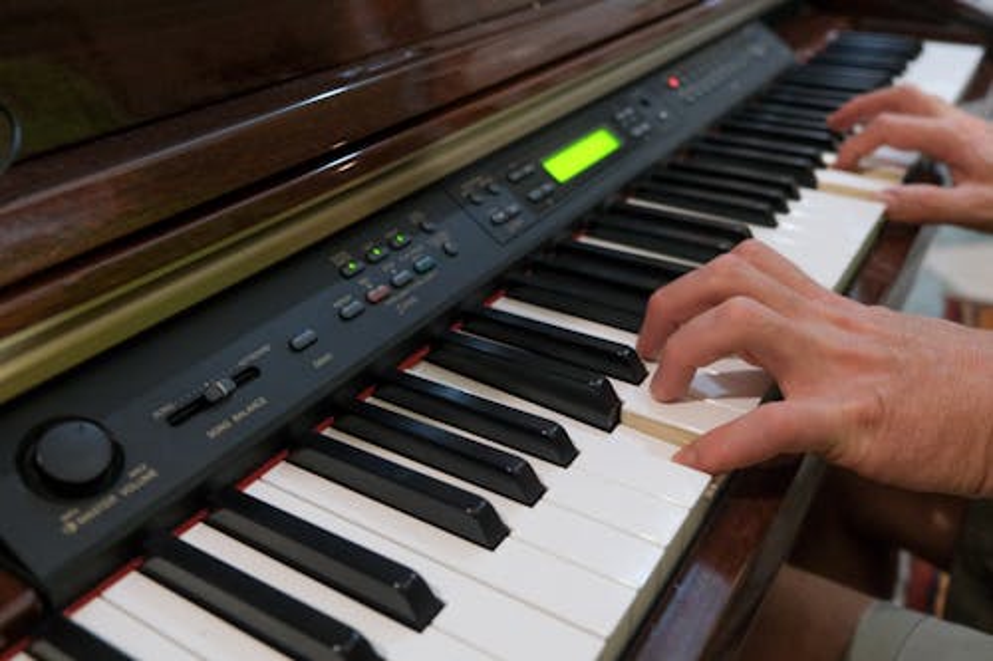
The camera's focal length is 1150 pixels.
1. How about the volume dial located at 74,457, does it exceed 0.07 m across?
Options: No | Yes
No
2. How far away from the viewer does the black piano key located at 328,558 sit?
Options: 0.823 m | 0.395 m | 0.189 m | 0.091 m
0.395 m
